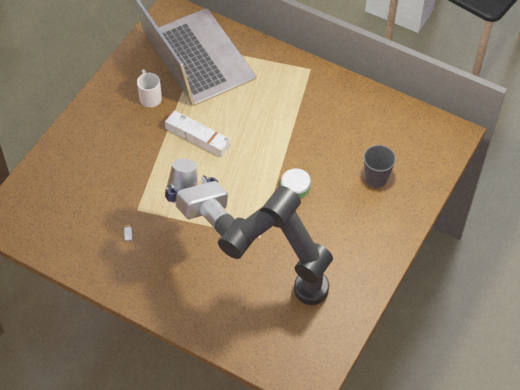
Tell me the distance between the laptop at 197,54 and the cup at 378,165. (Unit: m) Tell me briefly.

About 0.67 m.

How far does the camera sit from the laptop at 197,54, in m? Tell me briefly.

3.34 m from the camera.

How far away does the box at 197,133 sit from the point where this was shot, in m? Answer in a sentence.

I'd estimate 3.15 m.

Need the farther of the mug at 149,89 and the spot at 55,301 from the camera. Answer in a sentence.

My answer is the spot at 55,301.

How much distance separates the camera from the cup at 378,165, in m? Answer in a sentence.

The cup at 378,165 sits about 3.11 m away.

Let me know the depth of the spot at 166,60. (Unit: m) Answer in a sentence.

The spot at 166,60 sits about 3.27 m away.

camera to the spot at 301,174 distance pls
(Unit: m) Answer in a sentence.

It's 3.07 m away.

What is the depth value of the spot at 320,329, in m? Tell me briefly.

2.85 m, roughly.

